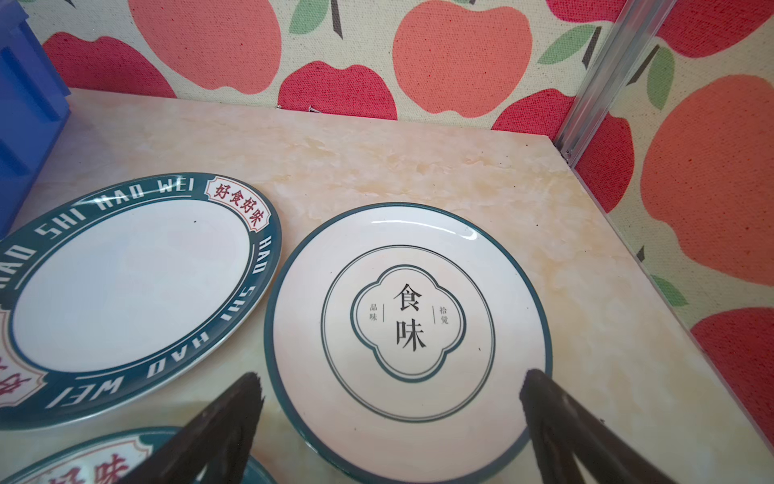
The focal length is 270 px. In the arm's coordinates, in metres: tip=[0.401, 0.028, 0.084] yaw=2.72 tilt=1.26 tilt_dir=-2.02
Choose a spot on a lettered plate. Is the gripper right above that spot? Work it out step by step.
Lettered plate: at (138, 273)
Where the gripper would land: (377, 430)
Offset right in the picture: about -0.170 m
Offset up in the picture: about 0.087 m
Picture right, in the arm's axes = (cos(yaw), sin(yaw)) = (cos(2.72), sin(2.72)) = (-0.912, 0.409)
Picture up, in the arm's axes = (-sin(yaw), cos(yaw)) = (-0.409, -0.912)
Move = offset right * picture right + offset up * picture up = -0.170 * (-0.912, 0.409) + 0.087 * (-0.409, -0.912) = (0.119, -0.149) m
New position = tip + move = (0.401, 0.028) + (0.119, -0.149) = (0.520, -0.121) m
Distance to move = sqrt(0.119^2 + (-0.149)^2) = 0.191 m
Lined up (within 0.02 m)? 0.191 >= 0.02, so no
